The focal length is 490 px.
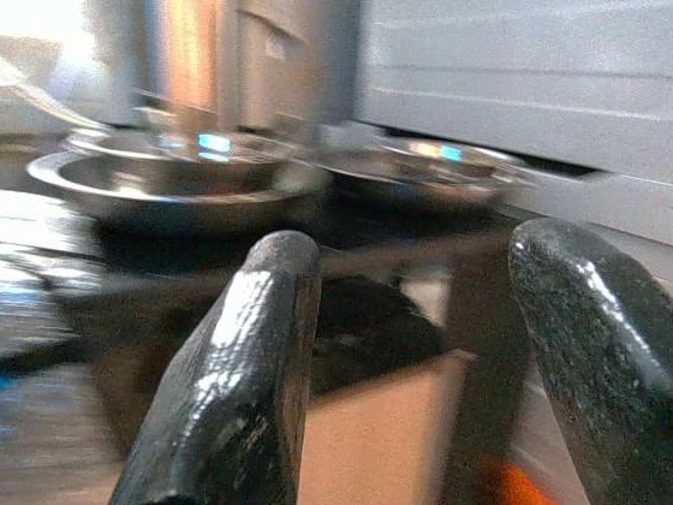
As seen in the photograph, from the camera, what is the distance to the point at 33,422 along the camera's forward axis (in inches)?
7.51

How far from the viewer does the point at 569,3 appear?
1.392ft

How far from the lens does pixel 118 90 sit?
55.5cm

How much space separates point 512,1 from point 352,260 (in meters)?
0.35

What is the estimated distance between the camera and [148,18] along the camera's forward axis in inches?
18.61

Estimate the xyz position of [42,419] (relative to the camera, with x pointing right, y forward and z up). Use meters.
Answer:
(-0.116, 0.192, -0.065)

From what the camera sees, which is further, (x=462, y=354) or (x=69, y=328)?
(x=462, y=354)

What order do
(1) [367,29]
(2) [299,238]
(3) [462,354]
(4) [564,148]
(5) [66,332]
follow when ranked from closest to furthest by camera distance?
(2) [299,238]
(5) [66,332]
(3) [462,354]
(4) [564,148]
(1) [367,29]

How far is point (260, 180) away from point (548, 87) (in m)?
0.31

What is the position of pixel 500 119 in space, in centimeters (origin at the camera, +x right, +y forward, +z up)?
(16.9, 49.5, 13.7)

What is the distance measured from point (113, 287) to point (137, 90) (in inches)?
16.17

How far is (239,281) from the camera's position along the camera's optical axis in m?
0.07

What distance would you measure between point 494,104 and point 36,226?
0.43 metres

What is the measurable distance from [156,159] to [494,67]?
0.38 metres

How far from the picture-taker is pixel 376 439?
0.37 metres

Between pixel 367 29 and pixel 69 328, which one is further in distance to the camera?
pixel 367 29

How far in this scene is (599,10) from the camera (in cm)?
40.3

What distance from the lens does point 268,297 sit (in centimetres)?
6.9

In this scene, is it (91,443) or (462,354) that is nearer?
(91,443)

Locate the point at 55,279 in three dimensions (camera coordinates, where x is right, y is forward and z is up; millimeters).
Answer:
(-117, 202, -11)

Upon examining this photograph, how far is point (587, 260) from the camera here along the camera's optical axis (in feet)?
0.24

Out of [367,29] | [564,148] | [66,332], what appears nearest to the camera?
[66,332]

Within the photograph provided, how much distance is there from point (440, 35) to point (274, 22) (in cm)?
20.5
